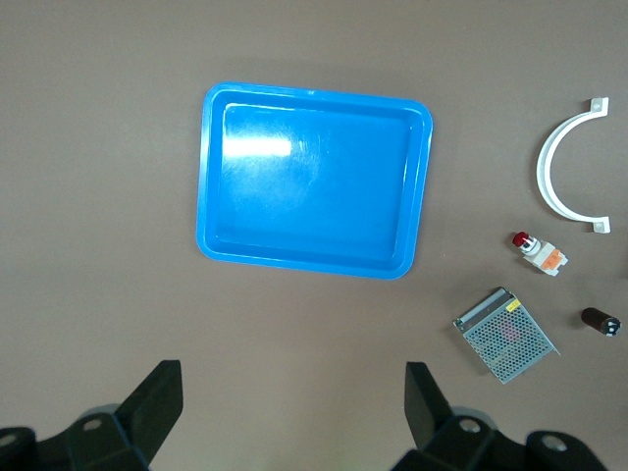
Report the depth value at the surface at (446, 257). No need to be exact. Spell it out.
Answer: sixty centimetres
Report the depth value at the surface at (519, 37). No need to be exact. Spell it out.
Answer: fifty-five centimetres
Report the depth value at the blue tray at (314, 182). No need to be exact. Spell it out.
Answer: fifty-nine centimetres
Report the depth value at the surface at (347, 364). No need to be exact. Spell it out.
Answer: sixty-four centimetres
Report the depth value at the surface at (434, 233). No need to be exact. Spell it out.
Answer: sixty centimetres
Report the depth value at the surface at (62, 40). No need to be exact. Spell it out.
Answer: fifty-six centimetres
